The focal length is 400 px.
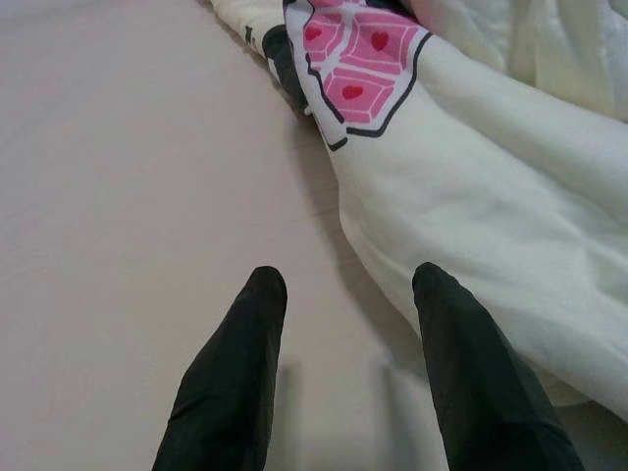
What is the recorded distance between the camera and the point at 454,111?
0.15 m

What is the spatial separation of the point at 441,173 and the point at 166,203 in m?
0.20

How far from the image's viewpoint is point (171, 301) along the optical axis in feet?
0.72

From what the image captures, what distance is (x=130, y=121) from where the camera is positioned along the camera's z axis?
0.36 m

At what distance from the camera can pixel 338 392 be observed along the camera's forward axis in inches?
6.87

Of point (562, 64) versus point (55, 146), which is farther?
point (55, 146)

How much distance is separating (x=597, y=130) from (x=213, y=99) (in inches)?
12.63

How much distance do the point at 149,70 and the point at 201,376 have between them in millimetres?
462

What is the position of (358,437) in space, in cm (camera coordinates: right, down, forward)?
(1.7, 8.2, 16.2)

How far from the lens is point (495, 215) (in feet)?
0.42

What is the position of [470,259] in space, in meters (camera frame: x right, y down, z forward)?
(0.048, 0.008, 0.127)

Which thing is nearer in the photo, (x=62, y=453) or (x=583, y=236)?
(x=583, y=236)

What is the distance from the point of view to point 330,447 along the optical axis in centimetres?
16.0

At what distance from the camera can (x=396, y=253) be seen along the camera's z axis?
0.480 ft

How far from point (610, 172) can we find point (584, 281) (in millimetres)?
35

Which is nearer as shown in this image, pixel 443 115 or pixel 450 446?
pixel 450 446

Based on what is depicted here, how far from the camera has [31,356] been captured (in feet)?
0.67

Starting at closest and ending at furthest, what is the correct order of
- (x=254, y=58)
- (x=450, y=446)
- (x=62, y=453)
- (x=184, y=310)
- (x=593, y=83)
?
(x=450, y=446), (x=593, y=83), (x=62, y=453), (x=184, y=310), (x=254, y=58)

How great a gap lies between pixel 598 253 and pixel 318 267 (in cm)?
13.4

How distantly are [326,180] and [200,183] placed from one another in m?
0.09

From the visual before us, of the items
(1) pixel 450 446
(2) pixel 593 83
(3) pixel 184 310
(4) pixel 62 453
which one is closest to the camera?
(1) pixel 450 446

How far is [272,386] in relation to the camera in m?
0.08

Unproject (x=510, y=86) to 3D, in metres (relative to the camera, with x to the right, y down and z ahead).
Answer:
(0.069, -0.053, 0.144)
